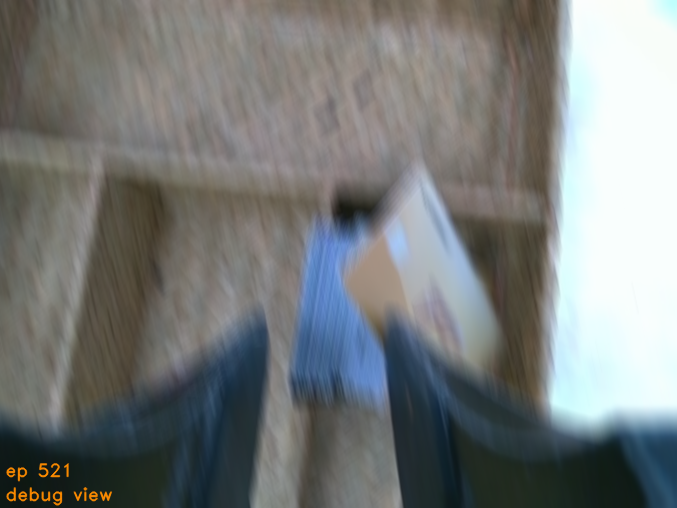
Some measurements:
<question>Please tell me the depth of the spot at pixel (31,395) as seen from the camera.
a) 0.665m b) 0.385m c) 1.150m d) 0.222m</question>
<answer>d</answer>
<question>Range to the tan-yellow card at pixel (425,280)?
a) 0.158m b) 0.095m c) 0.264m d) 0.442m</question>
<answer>a</answer>
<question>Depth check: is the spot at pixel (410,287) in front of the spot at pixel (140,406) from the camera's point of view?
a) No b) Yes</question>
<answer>a</answer>
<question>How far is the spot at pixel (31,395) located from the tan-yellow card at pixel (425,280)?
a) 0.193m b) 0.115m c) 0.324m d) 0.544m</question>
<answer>a</answer>
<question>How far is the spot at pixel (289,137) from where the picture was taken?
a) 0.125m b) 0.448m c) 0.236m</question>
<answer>c</answer>
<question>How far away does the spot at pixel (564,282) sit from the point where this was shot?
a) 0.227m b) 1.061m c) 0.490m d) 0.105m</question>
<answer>a</answer>
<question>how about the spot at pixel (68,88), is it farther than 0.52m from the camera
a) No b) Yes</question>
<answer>a</answer>
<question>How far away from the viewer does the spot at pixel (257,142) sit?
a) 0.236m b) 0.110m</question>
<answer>a</answer>
